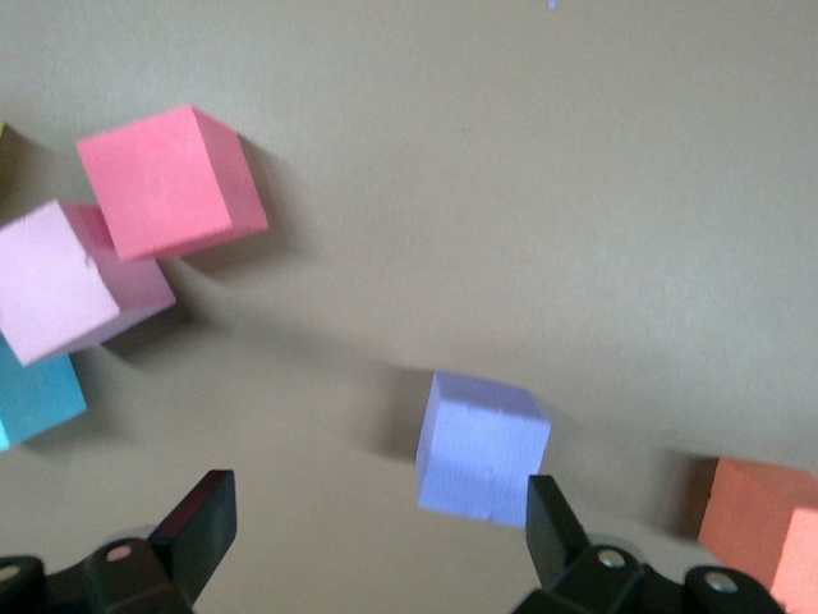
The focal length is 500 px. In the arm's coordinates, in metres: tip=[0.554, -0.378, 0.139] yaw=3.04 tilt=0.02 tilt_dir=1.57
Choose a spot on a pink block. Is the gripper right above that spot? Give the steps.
Pink block: at (169, 173)
Where the gripper would land: (396, 387)
Error right in the image ~ -0.103 m
Error up in the image ~ 0.121 m
Image right, in the arm's axes = (cos(yaw), sin(yaw)) = (cos(3.04), sin(3.04)) = (-0.995, 0.101)
Image up, in the arm's axes = (-sin(yaw), cos(yaw)) = (-0.101, -0.995)
Move = error right * image right + error up * image up = -0.103 * (-0.995, 0.101) + 0.121 * (-0.101, -0.995) = (0.090, -0.131) m
Goal = tip + move = (0.554, -0.378) + (0.090, -0.131) = (0.644, -0.509) m
Distance to move = sqrt(0.090**2 + (-0.131)**2) = 0.159 m
Lined up (within 0.02 m)? 0.159 >= 0.02, so no
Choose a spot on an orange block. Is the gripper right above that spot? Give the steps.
Orange block: at (759, 527)
Where the gripper would land: (396, 387)
Error right in the image ~ 0.199 m
Error up in the image ~ -0.071 m
Image right, in the arm's axes = (cos(yaw), sin(yaw)) = (cos(3.04), sin(3.04)) = (-0.995, 0.101)
Image up, in the arm's axes = (-sin(yaw), cos(yaw)) = (-0.101, -0.995)
Move = error right * image right + error up * image up = 0.199 * (-0.995, 0.101) + (-0.071) * (-0.101, -0.995) = (-0.191, 0.091) m
Goal = tip + move = (0.554, -0.378) + (-0.191, 0.091) = (0.363, -0.287) m
Distance to move = sqrt((-0.191)**2 + 0.091**2) = 0.212 m
Lined up (within 0.02 m)? 0.212 >= 0.02, so no
